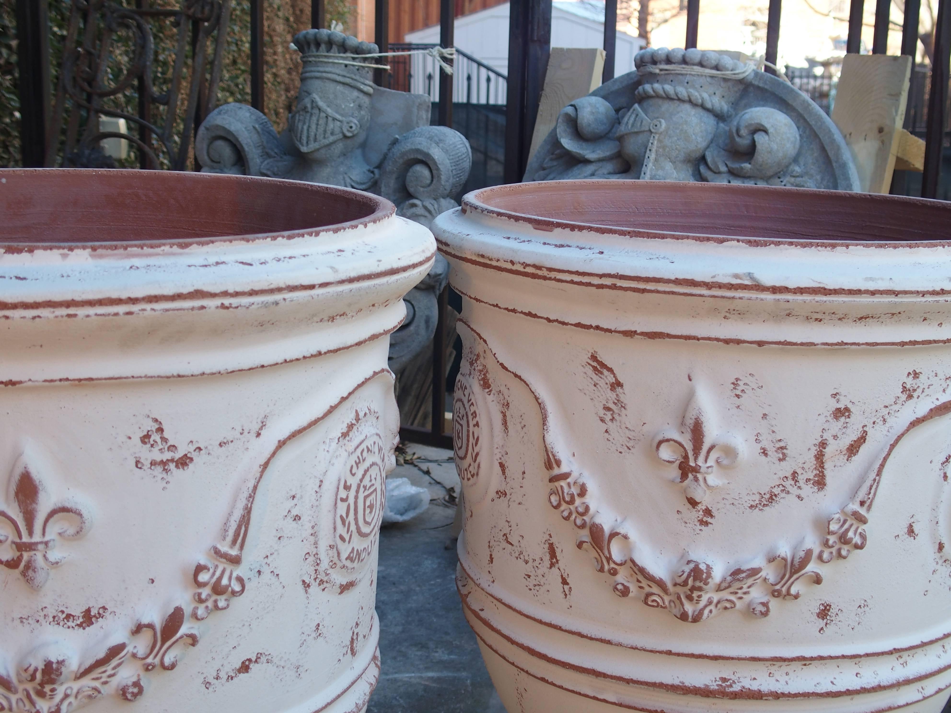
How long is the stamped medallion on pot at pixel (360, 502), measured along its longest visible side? 0.16 m
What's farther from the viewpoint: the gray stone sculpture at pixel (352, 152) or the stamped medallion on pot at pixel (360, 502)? The gray stone sculpture
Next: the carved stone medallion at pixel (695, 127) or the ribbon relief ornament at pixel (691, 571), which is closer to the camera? The ribbon relief ornament
